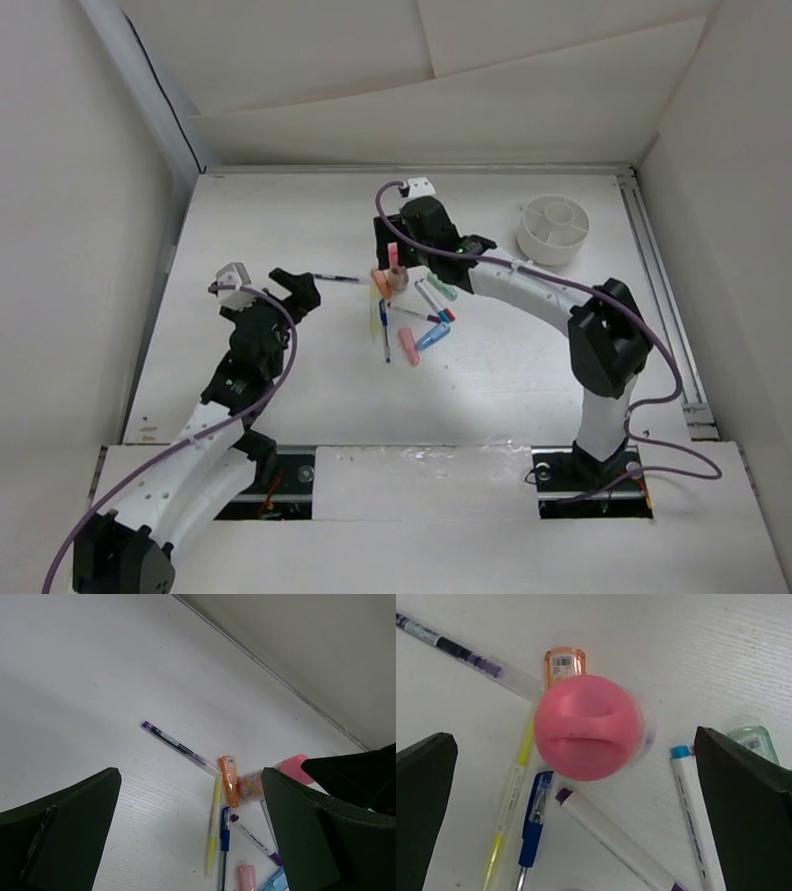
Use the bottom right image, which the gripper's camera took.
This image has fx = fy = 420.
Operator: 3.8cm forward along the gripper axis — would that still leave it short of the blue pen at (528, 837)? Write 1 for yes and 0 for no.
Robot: 0
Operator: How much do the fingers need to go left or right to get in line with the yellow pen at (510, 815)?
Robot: 4.8cm left
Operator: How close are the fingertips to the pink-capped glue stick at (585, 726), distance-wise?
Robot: 0.7cm
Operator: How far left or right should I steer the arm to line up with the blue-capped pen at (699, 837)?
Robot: 7.3cm right
